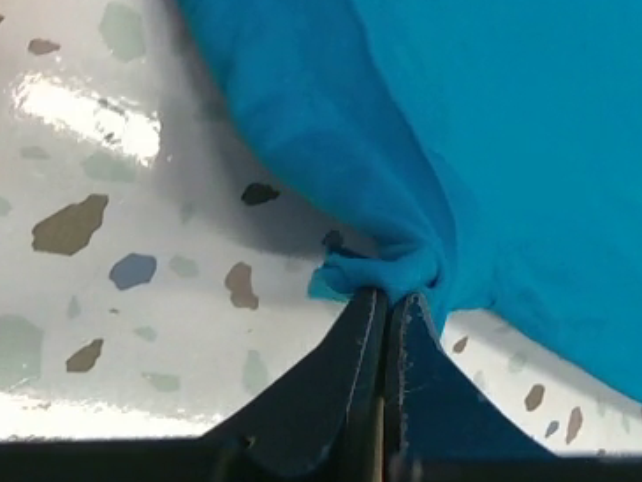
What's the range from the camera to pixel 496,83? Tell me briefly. Approximately 0.326 m.
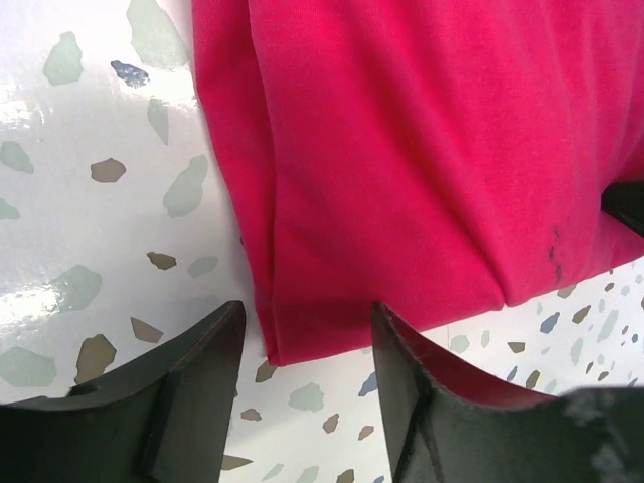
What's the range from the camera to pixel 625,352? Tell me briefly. Approximately 0.312 m.
